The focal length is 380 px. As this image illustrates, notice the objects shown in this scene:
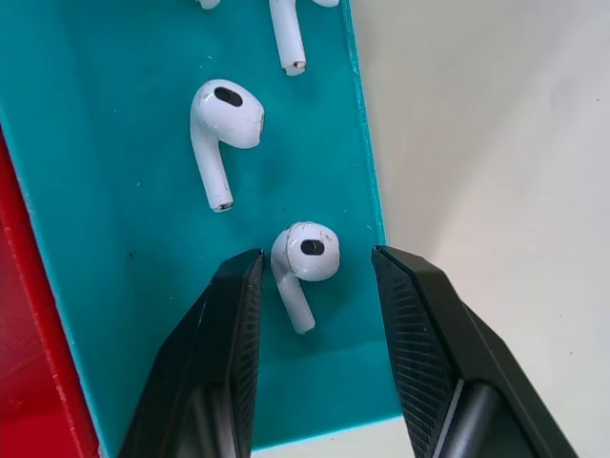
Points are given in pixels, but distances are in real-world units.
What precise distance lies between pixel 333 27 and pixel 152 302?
3.57 inches

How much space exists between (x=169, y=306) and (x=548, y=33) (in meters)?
0.141

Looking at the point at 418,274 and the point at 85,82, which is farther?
the point at 85,82

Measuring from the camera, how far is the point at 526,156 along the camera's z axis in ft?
0.398

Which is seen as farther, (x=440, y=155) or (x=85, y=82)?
(x=440, y=155)

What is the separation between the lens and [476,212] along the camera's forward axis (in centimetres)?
12.2

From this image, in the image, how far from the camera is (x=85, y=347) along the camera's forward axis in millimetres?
75

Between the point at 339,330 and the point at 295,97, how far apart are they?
0.068 metres

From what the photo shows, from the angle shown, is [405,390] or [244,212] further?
[244,212]

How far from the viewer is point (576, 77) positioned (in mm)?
119

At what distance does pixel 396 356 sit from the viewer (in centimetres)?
8.5

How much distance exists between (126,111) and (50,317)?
0.054m

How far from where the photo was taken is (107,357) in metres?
0.081

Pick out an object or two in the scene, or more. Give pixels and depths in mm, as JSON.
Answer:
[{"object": "earbuds", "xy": [302, 260], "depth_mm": 100}]

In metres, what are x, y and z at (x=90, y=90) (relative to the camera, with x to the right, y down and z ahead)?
(-0.054, -0.035, 0.095)

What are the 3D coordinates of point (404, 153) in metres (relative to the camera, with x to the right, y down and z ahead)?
(0.032, -0.023, 0.116)

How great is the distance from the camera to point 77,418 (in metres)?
0.076

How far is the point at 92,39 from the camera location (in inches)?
3.71
